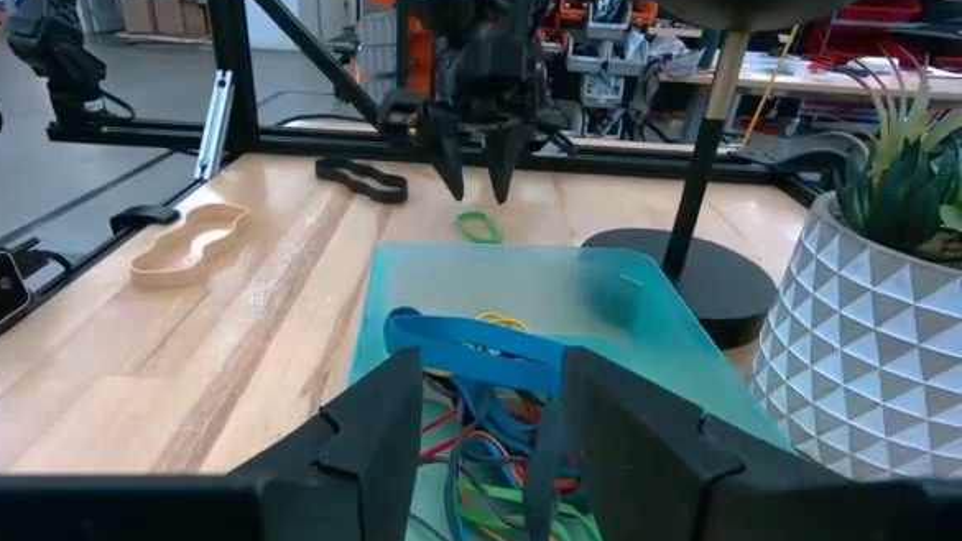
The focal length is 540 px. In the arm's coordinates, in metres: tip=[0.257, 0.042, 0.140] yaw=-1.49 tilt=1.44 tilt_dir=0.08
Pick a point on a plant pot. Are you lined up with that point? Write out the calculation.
Plant pot: pixel (857, 364)
Going straight down, the gripper lands: below the image
Gap right in the image ≈ 0.195 m
Gap up in the image ≈ 0.122 m
Image right, in the arm's axes = (cos(yaw), sin(yaw)) = (cos(-1.49), sin(-1.49)) = (0.081, -0.997)
Image up, in the arm's axes = (-sin(yaw), cos(yaw)) = (0.997, 0.081)
Move = gap right · image right + gap up · image up = 0.195 · (0.081, -0.997) + 0.122 · (0.997, 0.081) = (0.137, -0.185) m
Goal = tip + move = (0.257, 0.042) + (0.137, -0.185) = (0.394, -0.143) m
Length of the move = √(0.137² + (-0.185)²) = 0.230 m
Lined up (within 0.02 m)? 0.230 ≥ 0.02, so no
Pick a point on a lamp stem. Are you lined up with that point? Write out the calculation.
Lamp stem: pixel (734, 43)
Going straight down, the gripper lands: below the image
Gap right in the image ≈ 0.178 m
Gap up in the image ≈ 0.288 m
Image right, in the arm's axes = (cos(yaw), sin(yaw)) = (cos(-1.49), sin(-1.49)) = (0.081, -0.997)
Image up, in the arm's axes = (-sin(yaw), cos(yaw)) = (0.997, 0.081)
Move = gap right · image right + gap up · image up = 0.178 · (0.081, -0.997) + 0.288 · (0.997, 0.081) = (0.302, -0.154) m
Goal = tip + move = (0.257, 0.042) + (0.302, -0.154) = (0.559, -0.112) m
Length of the move = √(0.302² + (-0.154)²) = 0.339 m
Lined up (within 0.02 m)? 0.339 ≥ 0.02, so no
